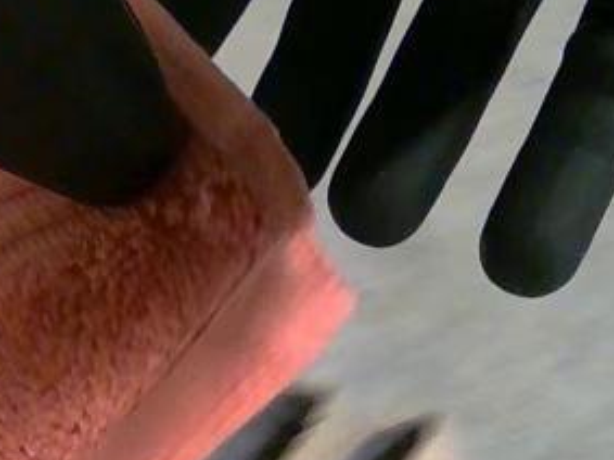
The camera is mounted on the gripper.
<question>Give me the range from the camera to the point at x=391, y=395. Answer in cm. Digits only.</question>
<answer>64.2</answer>
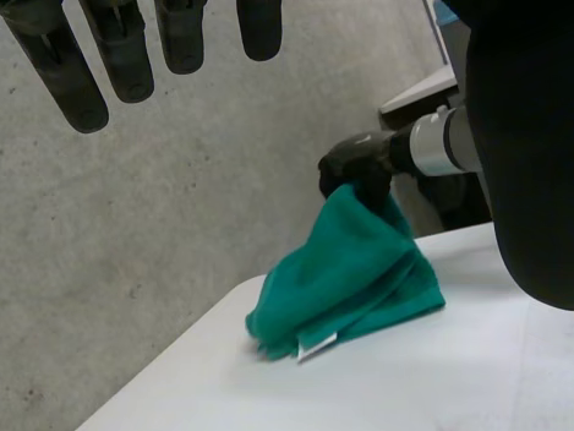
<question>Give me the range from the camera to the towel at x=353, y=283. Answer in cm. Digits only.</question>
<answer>52.6</answer>
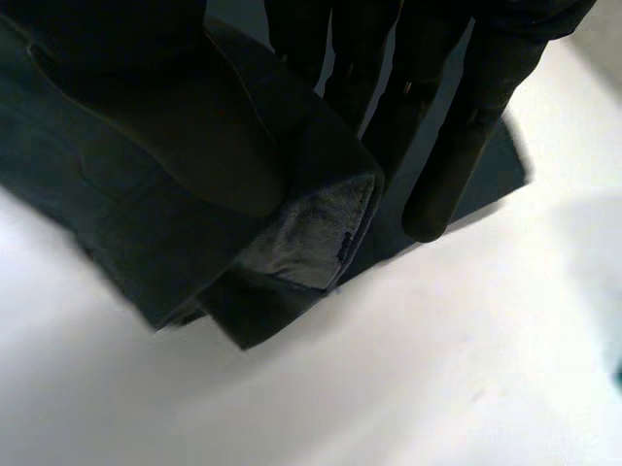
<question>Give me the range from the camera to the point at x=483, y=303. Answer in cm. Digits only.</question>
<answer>26.5</answer>
